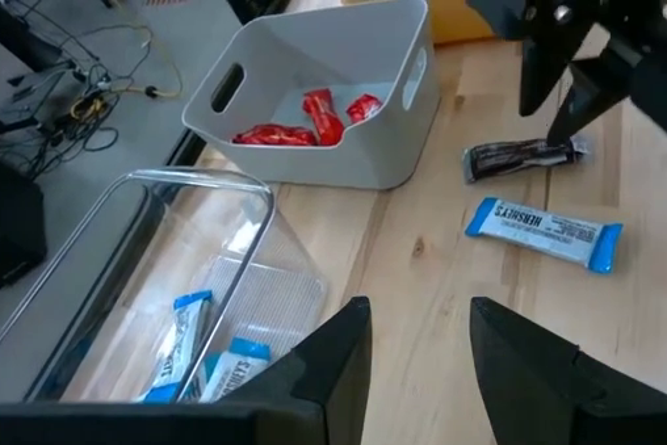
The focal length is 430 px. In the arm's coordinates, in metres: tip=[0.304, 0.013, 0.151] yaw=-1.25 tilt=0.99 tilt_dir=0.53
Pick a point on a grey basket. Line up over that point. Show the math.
Grey basket: at (355, 50)
Going straight down, the gripper lands at: (489, 430)
Error right in the image ≈ -0.071 m
Error up in the image ≈ 0.321 m
Image right, in the arm's axes = (cos(yaw), sin(yaw)) = (cos(-1.25), sin(-1.25)) = (0.315, -0.949)
Image up, in the arm's axes = (-sin(yaw), cos(yaw)) = (0.949, 0.315)
Move = error right × image right + error up × image up = -0.071 × (0.315, -0.949) + 0.321 × (0.949, 0.315) = (0.282, 0.168) m
Target = tip + move = (0.304, 0.013) + (0.282, 0.168) = (0.586, 0.181) m
Distance to move = √(0.282² + 0.168²) = 0.328 m
Lined up to begin with (within 0.02 m)? 0.328 ≥ 0.02, so no
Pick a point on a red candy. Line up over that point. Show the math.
Red candy: at (319, 109)
Going straight down, the gripper lands at: (489, 430)
Error right in the image ≈ -0.108 m
Error up in the image ≈ 0.267 m
Image right, in the arm's axes = (cos(yaw), sin(yaw)) = (cos(-1.25), sin(-1.25)) = (0.315, -0.949)
Image up, in the arm's axes = (-sin(yaw), cos(yaw)) = (0.949, 0.315)
Move = error right × image right + error up × image up = -0.108 × (0.315, -0.949) + 0.267 × (0.949, 0.315) = (0.219, 0.187) m
Target = tip + move = (0.304, 0.013) + (0.219, 0.187) = (0.523, 0.200) m
Distance to move = √(0.219² + 0.187²) = 0.288 m
Lined up to begin with (within 0.02 m)? 0.288 ≥ 0.02, so no
